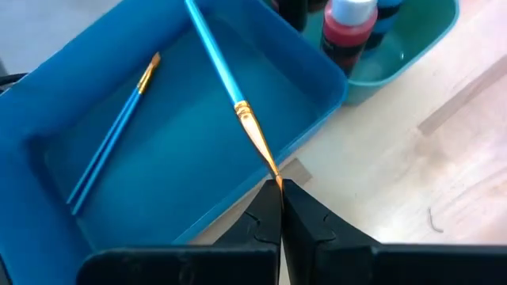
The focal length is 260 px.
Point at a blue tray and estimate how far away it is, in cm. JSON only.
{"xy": [184, 167], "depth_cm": 24.0}
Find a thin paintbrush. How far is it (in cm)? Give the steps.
Pixel: (96, 165)
Opposite edges: (82, 188), (158, 53)
Size in pixels = sqrt((158 - 82)**2 + (188 - 53)**2) = 155 px
Actual size ~ 15.5 cm
Depth = focal length * actual size / size in pixels = 260 * 15.5 / 155 = 26.0 cm
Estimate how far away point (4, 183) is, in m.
0.20
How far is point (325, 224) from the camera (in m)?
0.07
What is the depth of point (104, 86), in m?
0.26
